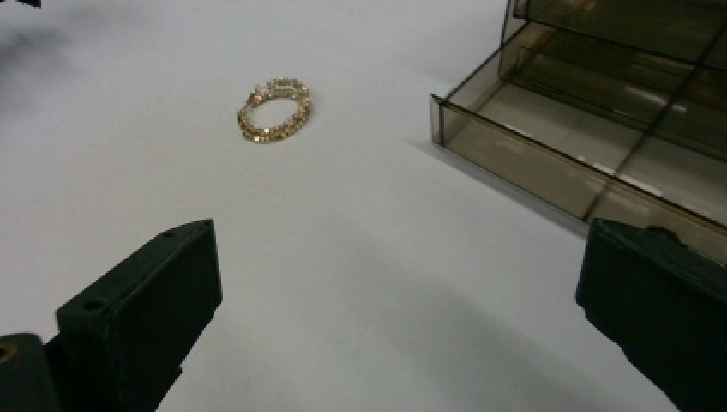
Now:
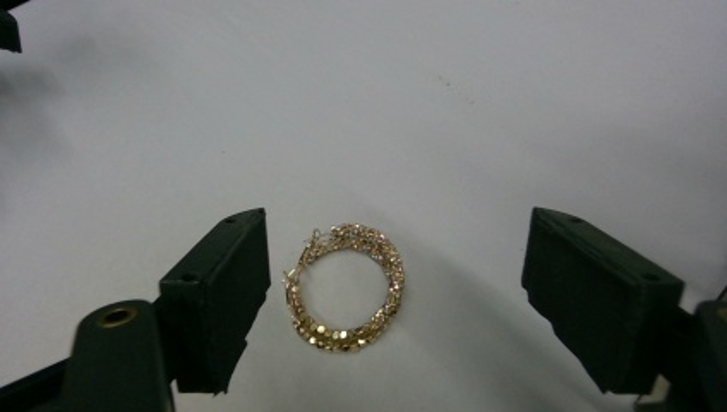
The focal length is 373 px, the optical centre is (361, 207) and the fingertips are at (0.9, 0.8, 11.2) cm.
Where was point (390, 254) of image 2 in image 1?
[302, 89]
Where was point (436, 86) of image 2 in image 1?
[343, 13]
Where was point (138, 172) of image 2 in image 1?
[136, 78]
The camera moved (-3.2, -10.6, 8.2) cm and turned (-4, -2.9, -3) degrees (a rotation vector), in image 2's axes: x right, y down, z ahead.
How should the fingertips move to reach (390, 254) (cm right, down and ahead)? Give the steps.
In image 1: (302, 89)
Lens distortion: small
Corrected for the turn = (302, 89) rotated by (4, 2.9, 3) degrees = (327, 58)
Disparity in y = 58 − 254 = -196 px
Pixels from centre = 58 − 207 = -149 px
Depth = (focal length × move down − pixels from centre × move ahead) ÷ disparity = (373 × (-10.6) − (-149) × 8.2) ÷ (-196) = (-3953.8 − (-1221.8)) ÷ (-196) = -2732 ÷ (-196) = 13.9 cm
Right of the camera = (x − centre x) × depth ÷ focal length = (390 − 361) × 13.9 ÷ 373 = 1.1 cm
Down from the camera = (y − centre y) × depth ÷ focal length = (254 − 207) × 13.9 ÷ 373 = 1.8 cm
Offset = (right, down, depth) − fingertips = (1.1, 1.8, 13.9) − (0.9, 0.8, 11.2) = (0.2, 1.0, 2.7) cm
Between the fingers? no
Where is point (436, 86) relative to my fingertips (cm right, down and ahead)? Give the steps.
In image 1: (343, 13)
Lens distortion: small
Corrected for the turn = (343, 13) rotated by (4, 2.9, 3) degrees = (373, -21)
Disparity in y = -21 − 86 = -107 px
Pixels from centre = -21 − 207 = -228 px
Depth = (focal length × move down − pixels from centre × move ahead) ÷ disparity = (373 × (-10.6) − (-228) × 8.2) ÷ (-107) = (-3953.8 − (-1869.6)) ÷ (-107) = -2084.2 ÷ (-107) = 19.5 cm
Right of the camera = (x − centre x) × depth ÷ focal length = (436 − 361) × 19.5 ÷ 373 = 3.9 cm
Down from the camera = (y − centre y) × depth ÷ focal length = (86 − 207) × 19.5 ÷ 373 = -6.3 cm
Offset = (right, down, depth) − fingertips = (3.9, -6.3, 19.5) − (0.9, 0.8, 11.2) = (3.0, -7.1, 8.3) cm
Between the fingers? no
